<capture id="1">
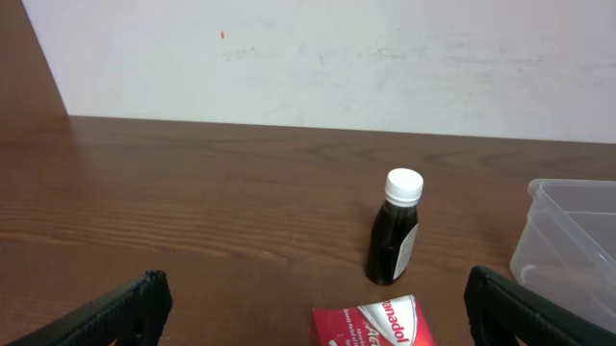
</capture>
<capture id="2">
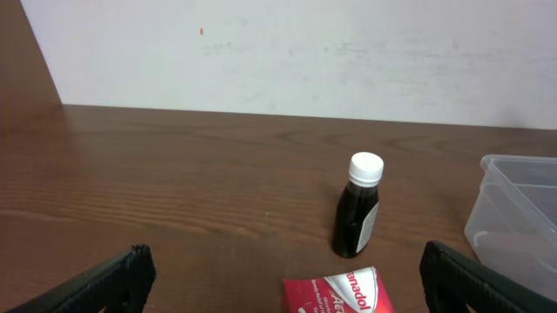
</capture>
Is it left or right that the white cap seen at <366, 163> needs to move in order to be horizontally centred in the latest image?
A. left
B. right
A
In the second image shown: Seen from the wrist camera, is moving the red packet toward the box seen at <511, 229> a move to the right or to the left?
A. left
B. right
B
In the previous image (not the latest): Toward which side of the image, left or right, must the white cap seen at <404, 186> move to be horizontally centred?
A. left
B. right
A
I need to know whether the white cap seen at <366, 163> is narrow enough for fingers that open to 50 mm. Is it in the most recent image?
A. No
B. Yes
B
